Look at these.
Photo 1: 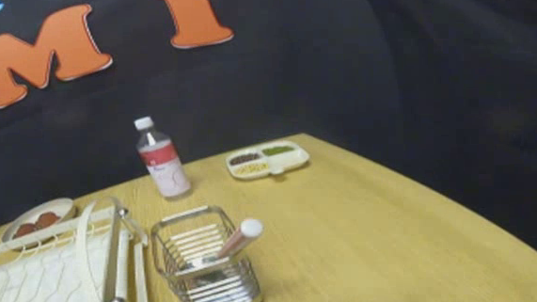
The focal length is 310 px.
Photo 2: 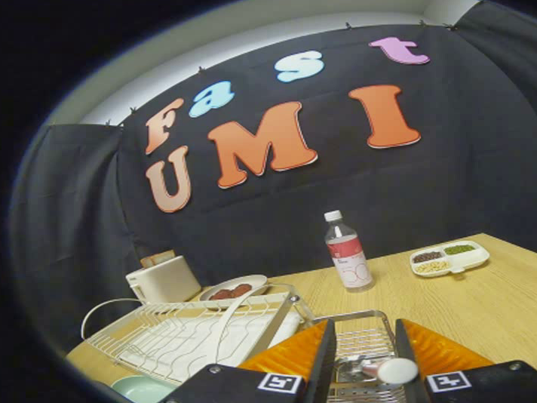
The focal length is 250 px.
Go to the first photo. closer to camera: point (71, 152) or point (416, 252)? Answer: Comparing point (71, 152) and point (416, 252), the smaller distance from the camera belongs to point (416, 252).
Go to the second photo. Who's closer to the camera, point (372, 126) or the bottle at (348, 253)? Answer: Of point (372, 126) and the bottle at (348, 253), the lower depth value goes to the bottle at (348, 253).
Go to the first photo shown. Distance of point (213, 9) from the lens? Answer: The estimated depth of point (213, 9) from the camera is 712 mm.
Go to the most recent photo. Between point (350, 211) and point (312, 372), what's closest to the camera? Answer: Comparing point (350, 211) with point (312, 372), the nearer to the camera is point (312, 372).
